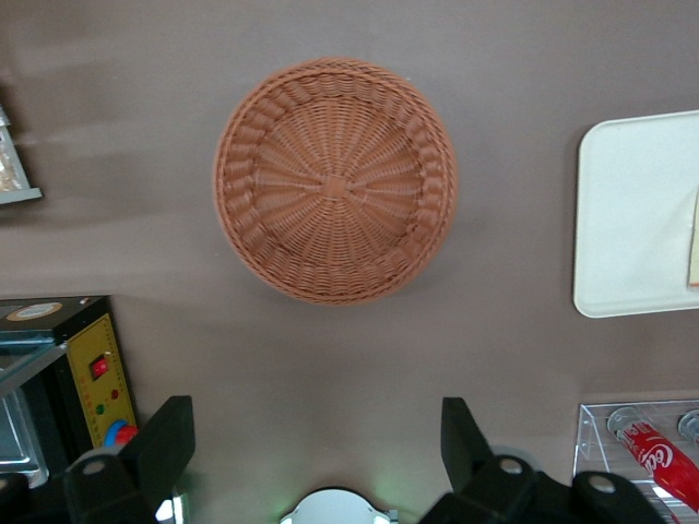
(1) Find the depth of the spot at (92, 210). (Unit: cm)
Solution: 58.0 cm.
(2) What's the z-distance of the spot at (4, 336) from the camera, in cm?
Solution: 51.0 cm.
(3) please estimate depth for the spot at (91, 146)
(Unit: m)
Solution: 0.555 m.
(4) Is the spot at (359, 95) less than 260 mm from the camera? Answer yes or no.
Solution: No.
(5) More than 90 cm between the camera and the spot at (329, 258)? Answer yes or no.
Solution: No.
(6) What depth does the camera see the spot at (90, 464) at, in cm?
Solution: 10.6 cm.
